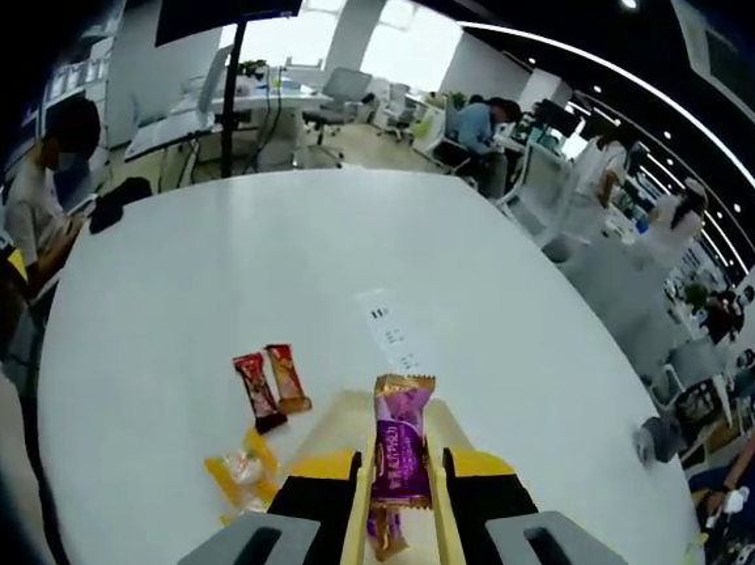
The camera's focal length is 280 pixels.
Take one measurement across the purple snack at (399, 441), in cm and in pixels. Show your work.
Physical size ~ 2.3 cm
Edge pixels: (375, 440), (423, 442)
Apparent size = sqrt((423 - 375)**2 + (442 - 440)**2) = 48 px
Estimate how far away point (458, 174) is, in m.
2.063
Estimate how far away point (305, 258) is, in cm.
41.7
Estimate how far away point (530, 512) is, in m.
0.054
